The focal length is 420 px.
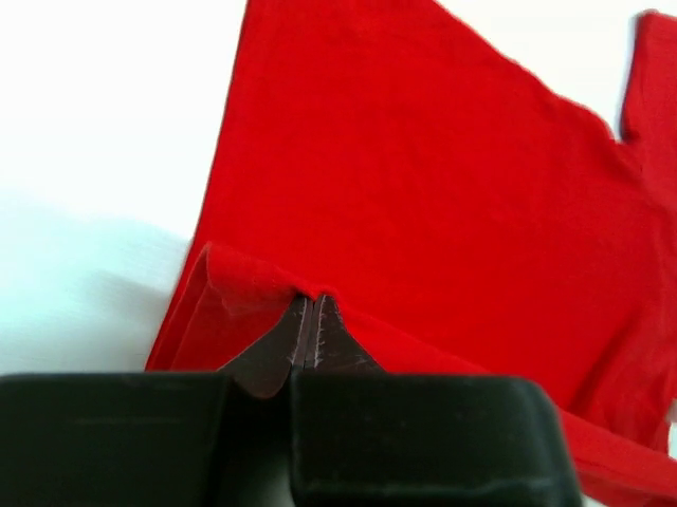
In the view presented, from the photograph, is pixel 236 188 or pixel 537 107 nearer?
pixel 236 188

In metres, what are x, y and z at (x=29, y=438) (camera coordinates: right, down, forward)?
(-0.023, 0.014, 0.032)

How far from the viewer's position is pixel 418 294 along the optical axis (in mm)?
313

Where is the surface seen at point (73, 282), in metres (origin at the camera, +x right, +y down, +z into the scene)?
(-0.139, 0.014, 0.222)

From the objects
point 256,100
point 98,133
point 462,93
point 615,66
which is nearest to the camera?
point 98,133

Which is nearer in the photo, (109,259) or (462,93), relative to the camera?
(109,259)

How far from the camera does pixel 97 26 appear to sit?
216 mm

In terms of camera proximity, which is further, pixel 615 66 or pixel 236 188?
pixel 615 66

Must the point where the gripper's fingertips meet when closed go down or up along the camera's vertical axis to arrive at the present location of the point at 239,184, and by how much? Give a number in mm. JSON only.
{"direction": "up", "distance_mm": 61}

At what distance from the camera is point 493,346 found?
35.0cm

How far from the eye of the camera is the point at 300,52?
26.0 centimetres

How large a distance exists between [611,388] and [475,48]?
1.168 ft

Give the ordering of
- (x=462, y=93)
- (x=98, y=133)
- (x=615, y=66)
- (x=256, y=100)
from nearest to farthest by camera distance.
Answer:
1. (x=98, y=133)
2. (x=256, y=100)
3. (x=462, y=93)
4. (x=615, y=66)

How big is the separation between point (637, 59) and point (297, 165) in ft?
1.18

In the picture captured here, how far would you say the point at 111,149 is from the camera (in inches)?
8.80

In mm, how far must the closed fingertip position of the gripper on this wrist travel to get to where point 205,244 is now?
115

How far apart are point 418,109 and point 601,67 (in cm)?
20.7

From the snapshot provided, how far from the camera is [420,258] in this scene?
31.1 centimetres

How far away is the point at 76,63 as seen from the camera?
0.21 m

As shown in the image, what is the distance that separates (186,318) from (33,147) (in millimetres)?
119

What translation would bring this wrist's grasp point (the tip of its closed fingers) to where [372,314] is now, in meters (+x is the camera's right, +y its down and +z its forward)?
(0.036, 0.024, 0.150)

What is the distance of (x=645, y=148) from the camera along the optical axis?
0.40 meters

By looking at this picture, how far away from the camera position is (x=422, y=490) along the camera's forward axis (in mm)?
29

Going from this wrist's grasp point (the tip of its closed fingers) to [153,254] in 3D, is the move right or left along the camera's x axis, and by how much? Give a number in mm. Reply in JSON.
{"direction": "left", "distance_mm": 96}

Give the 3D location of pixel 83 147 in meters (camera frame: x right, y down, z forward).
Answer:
(-0.131, -0.059, 0.218)

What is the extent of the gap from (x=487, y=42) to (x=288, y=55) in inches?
6.44

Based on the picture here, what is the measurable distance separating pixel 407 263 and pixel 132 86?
0.685 feet
